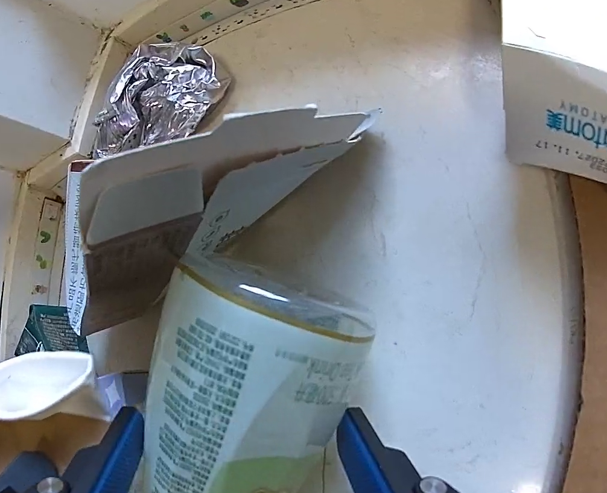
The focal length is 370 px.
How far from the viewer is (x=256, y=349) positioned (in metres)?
0.085

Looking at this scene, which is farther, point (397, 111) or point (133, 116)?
point (133, 116)

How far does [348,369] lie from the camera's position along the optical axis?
9.8 cm

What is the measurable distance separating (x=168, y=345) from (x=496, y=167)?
130 mm

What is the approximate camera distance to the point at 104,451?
0.247ft

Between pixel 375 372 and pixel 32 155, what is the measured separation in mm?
268

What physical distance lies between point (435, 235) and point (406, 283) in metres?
0.021

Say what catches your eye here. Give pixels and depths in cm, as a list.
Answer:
- green bottle (245, 414): 8.5 cm

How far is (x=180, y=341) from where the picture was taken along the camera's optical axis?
9.1cm

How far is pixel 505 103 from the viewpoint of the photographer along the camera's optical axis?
94 millimetres

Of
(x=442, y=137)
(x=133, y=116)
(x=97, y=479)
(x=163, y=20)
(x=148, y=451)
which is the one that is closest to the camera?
(x=97, y=479)

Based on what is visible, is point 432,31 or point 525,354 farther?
point 432,31

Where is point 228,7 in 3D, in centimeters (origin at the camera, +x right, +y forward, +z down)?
(-4.1, 21.0, -16.5)

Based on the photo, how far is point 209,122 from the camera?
0.199m

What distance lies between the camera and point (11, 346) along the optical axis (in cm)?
21.1

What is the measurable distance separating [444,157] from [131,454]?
5.94 inches

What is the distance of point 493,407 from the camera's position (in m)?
0.106

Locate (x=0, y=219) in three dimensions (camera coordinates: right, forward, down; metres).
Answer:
(-0.238, 0.224, -0.034)
